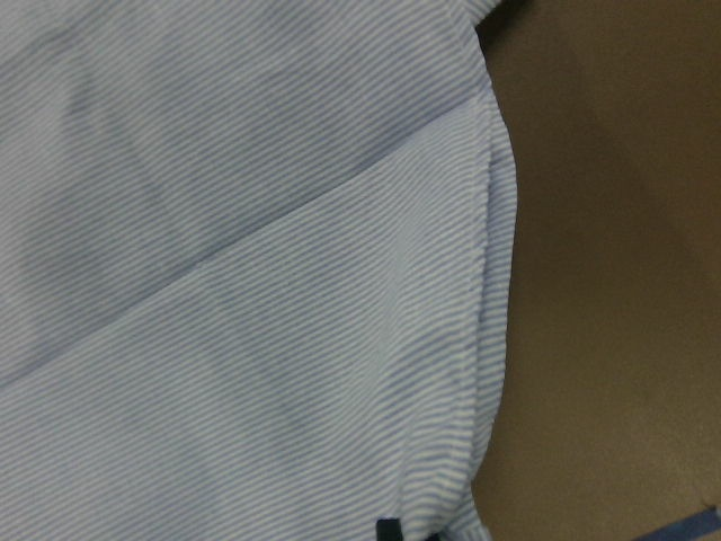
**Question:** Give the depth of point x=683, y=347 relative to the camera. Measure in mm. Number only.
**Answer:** 202

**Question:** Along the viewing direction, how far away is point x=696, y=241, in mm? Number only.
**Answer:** 198

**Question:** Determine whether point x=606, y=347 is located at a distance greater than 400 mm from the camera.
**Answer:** no

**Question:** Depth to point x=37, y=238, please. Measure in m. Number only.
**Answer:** 0.214

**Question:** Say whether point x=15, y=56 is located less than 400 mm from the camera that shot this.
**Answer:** yes

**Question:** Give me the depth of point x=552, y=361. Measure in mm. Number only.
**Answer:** 207

